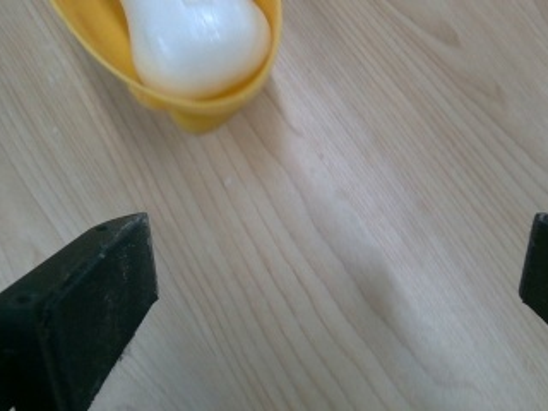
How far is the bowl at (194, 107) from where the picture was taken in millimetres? 132
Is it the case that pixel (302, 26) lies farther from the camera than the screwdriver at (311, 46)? no screwdriver visible
